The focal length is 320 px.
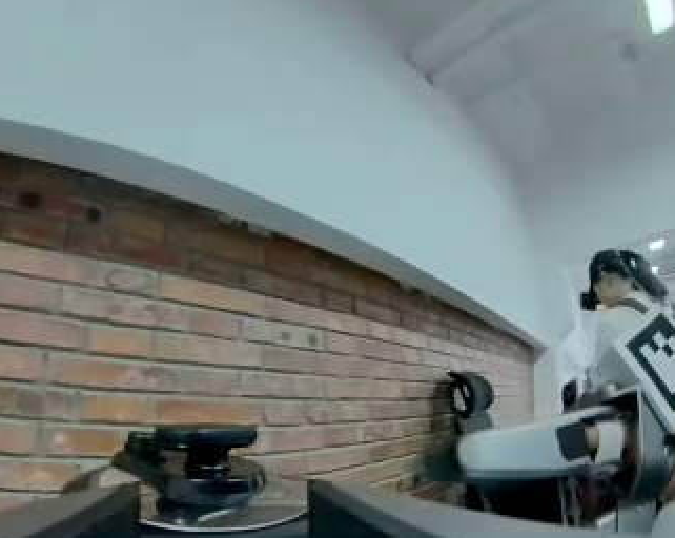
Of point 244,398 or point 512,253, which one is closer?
point 244,398

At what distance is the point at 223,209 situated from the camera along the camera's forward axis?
610 mm

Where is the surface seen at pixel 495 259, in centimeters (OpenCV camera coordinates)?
(77.5, -6.0, 161.1)

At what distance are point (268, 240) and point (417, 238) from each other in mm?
473

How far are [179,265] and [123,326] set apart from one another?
6.58 inches

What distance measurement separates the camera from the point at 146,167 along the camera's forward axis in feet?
1.51

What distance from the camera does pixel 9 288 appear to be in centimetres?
32.1

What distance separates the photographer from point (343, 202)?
0.77 m

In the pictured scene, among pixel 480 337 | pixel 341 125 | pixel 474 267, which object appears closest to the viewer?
pixel 341 125

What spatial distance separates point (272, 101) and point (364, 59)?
74.7 centimetres

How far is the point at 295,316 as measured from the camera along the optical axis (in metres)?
0.74

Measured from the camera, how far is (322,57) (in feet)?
3.21

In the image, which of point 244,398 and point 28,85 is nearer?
point 28,85

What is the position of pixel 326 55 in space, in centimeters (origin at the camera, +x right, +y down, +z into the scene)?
(0.4, -70.4, 100.8)

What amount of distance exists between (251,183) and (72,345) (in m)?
0.42

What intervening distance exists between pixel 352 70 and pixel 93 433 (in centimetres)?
129.5

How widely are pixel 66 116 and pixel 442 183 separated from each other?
127.3 centimetres

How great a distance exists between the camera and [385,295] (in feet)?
3.45

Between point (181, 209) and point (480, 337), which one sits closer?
point (181, 209)

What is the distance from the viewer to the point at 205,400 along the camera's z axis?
515mm

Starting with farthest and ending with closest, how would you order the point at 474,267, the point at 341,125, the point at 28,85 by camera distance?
the point at 474,267 → the point at 341,125 → the point at 28,85

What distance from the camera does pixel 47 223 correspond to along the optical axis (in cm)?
39.6

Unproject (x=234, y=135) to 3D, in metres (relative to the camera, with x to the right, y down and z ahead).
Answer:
(-0.183, -0.263, 0.583)
